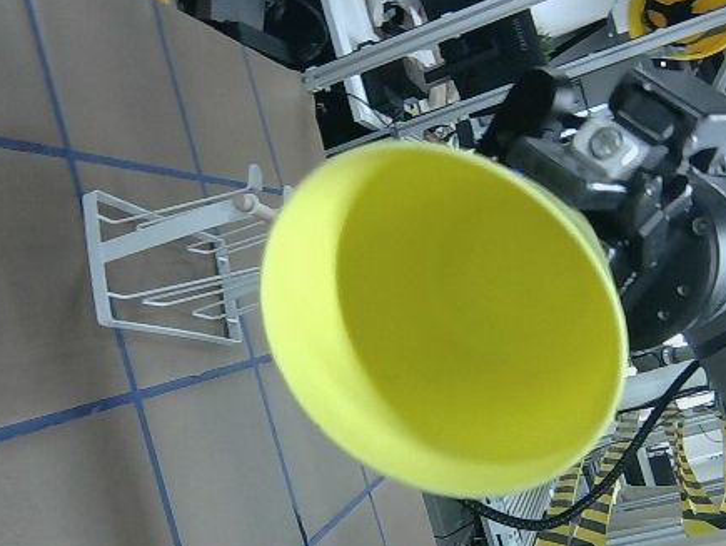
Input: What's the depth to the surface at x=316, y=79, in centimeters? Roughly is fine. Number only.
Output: 145
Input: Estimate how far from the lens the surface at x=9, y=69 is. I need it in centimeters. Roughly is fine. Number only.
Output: 73
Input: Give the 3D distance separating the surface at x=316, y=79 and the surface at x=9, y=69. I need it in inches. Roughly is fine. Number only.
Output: 31
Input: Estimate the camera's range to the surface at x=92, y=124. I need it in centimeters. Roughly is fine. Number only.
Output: 82
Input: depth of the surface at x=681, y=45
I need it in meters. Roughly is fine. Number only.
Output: 1.93
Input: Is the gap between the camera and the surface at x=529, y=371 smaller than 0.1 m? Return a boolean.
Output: False
